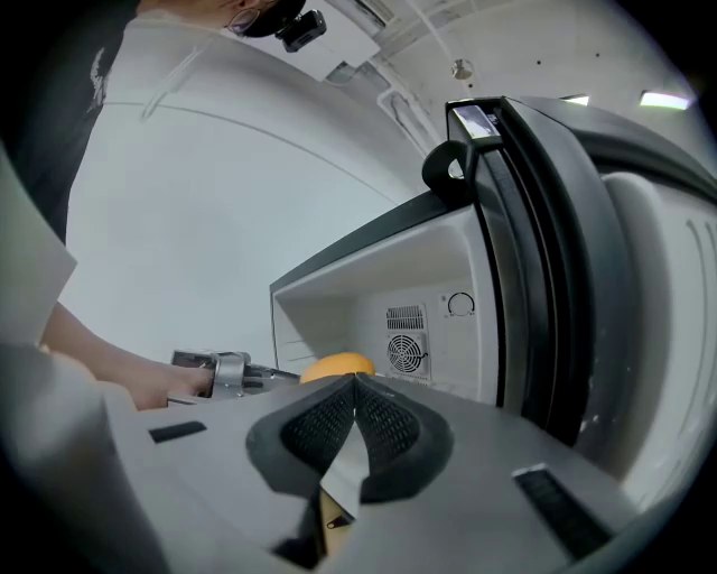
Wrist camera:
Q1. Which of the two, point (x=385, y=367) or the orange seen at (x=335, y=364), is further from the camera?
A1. Point (x=385, y=367)

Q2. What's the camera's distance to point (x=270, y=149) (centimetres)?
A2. 63.7 centimetres

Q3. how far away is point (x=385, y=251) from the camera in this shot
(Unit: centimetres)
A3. 12.7 centimetres

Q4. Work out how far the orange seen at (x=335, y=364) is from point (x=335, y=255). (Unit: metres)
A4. 0.115 metres

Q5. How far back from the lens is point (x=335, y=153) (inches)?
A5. 38.0 inches

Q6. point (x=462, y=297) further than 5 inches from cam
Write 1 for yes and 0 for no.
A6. 1

